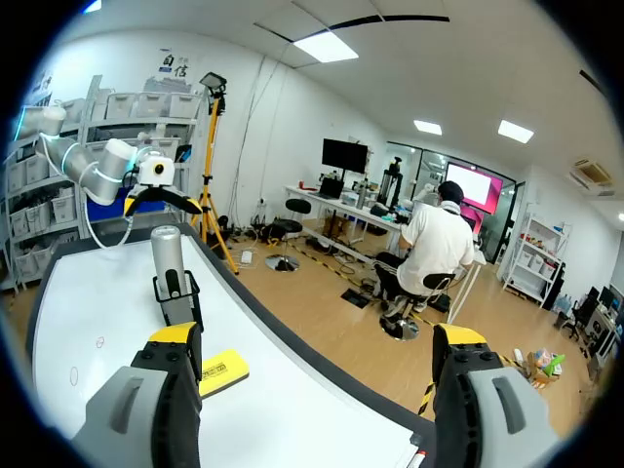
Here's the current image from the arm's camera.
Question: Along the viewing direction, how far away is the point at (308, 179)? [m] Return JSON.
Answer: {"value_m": 3.61}

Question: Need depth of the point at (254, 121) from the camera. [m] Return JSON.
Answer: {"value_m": 2.42}

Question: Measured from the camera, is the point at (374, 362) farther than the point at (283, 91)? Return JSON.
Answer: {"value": false}

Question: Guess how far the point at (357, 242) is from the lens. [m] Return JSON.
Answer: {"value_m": 3.51}

